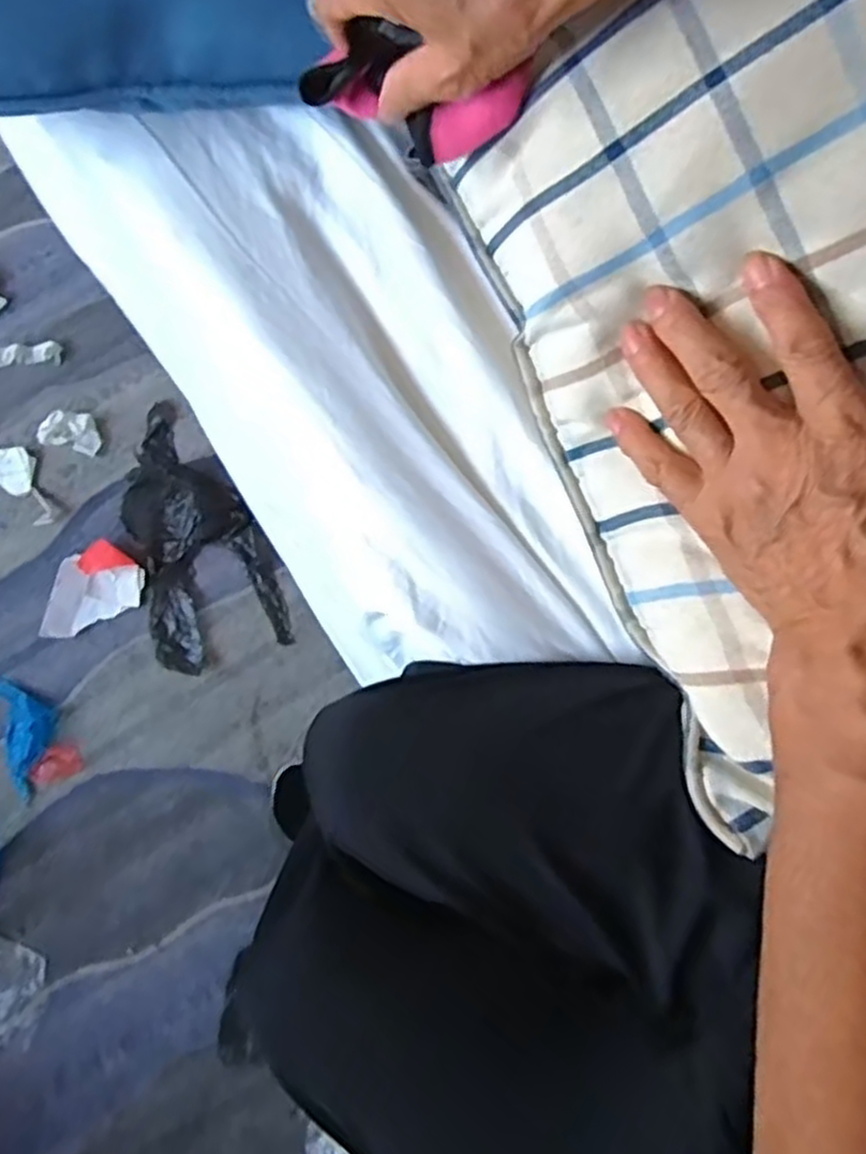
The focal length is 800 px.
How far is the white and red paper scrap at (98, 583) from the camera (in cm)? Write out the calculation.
Opposite edges: (40, 625), (145, 577)
Physical size ≈ 14.0 cm
Size in the image = √((145 - 40)² + (625 - 577)²) = 115 px
Depth = focal length × physical size / size in the image = 800 × 14.0 / 115 = 97.4 cm
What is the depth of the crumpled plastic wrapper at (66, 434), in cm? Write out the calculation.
Opposite edges: (39, 425), (104, 441)
Physical size ≈ 8.6 cm
Size in the image = √((104 - 39)² + (441 - 425)²) = 67 px
Depth = focal length × physical size / size in the image = 800 × 8.6 / 67 = 102.7 cm
